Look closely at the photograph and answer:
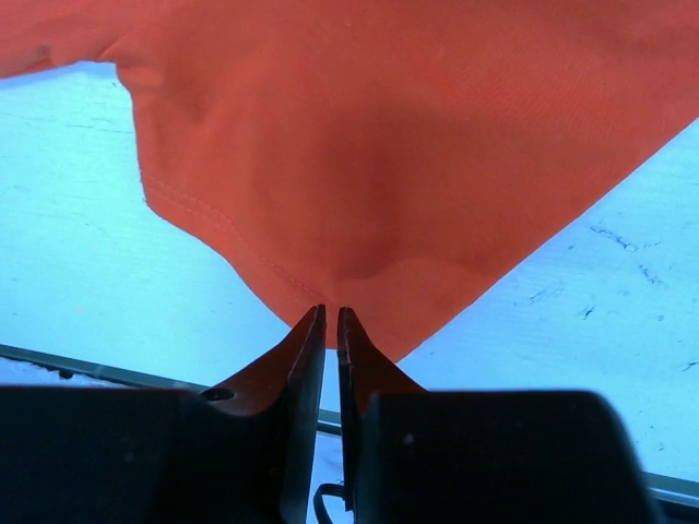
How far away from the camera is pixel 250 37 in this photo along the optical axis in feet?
0.44

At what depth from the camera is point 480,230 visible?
0.16 m

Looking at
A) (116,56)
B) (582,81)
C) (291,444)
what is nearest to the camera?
(291,444)

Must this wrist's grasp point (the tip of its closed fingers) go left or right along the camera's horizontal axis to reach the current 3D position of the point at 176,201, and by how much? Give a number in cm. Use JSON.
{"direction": "left", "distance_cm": 6.6}

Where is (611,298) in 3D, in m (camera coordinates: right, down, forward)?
(0.101, 0.012, 0.165)

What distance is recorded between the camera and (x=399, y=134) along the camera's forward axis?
0.14 meters

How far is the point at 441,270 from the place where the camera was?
172mm

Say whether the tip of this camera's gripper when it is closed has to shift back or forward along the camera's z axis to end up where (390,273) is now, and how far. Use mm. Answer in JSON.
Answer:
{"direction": "forward", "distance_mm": 29}

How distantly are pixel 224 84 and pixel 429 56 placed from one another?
69 millimetres

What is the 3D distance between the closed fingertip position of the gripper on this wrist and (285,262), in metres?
0.04

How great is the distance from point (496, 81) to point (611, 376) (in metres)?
0.14

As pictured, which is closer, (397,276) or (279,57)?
(279,57)

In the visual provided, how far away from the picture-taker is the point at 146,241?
0.667 ft

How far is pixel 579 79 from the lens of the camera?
4.73 inches

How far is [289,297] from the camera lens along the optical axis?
0.19 m

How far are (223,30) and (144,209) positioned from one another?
9.2 centimetres

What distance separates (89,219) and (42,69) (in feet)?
0.23

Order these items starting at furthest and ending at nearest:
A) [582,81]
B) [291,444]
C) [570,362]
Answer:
1. [570,362]
2. [582,81]
3. [291,444]

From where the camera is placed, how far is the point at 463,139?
0.14 metres

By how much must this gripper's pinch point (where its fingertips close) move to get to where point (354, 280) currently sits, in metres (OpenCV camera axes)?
(0.008, -0.012, 0.034)

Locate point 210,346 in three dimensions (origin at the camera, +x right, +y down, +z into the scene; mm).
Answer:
(-79, 44, 243)

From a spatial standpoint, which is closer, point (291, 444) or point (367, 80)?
point (291, 444)

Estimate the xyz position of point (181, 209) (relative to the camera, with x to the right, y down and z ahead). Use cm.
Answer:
(-7.1, -2.5, 17.9)

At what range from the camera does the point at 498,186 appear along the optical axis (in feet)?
0.48

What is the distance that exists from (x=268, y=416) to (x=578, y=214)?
0.13 m

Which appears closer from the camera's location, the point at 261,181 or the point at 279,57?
the point at 279,57

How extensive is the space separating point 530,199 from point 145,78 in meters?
0.14
